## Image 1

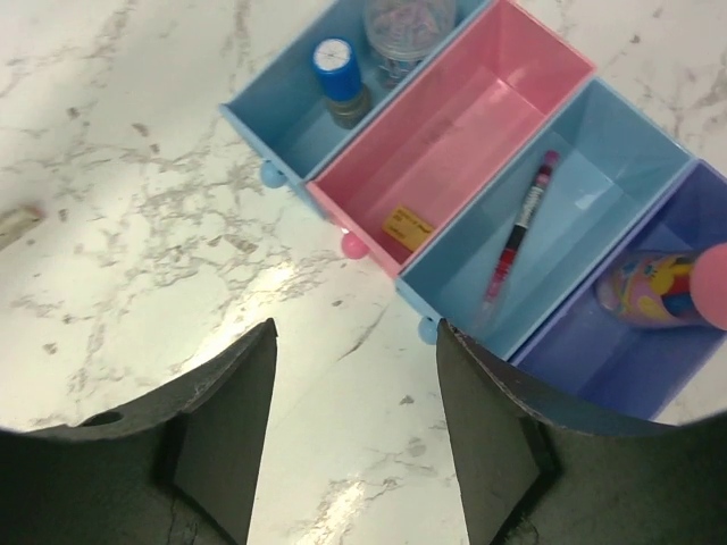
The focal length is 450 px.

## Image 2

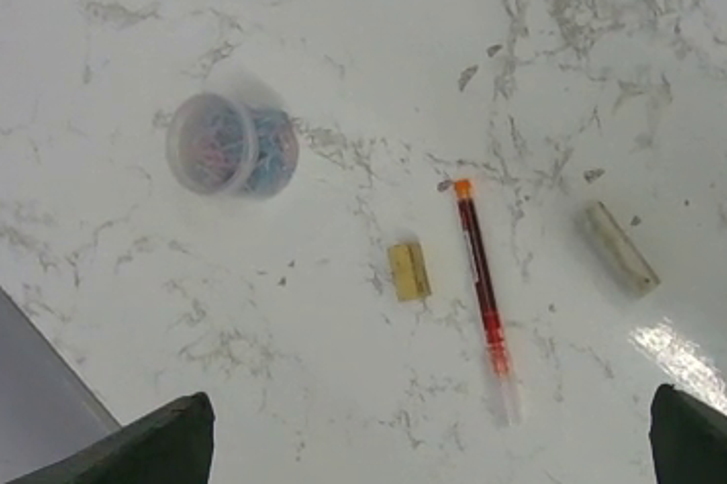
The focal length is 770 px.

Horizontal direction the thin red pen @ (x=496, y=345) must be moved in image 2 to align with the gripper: left.
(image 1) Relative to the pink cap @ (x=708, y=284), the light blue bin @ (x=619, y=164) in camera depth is farther.
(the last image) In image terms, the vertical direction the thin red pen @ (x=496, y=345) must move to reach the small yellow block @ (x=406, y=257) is up.
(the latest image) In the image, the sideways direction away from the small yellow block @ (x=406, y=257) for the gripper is right.
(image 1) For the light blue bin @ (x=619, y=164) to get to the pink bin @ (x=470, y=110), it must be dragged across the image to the left.
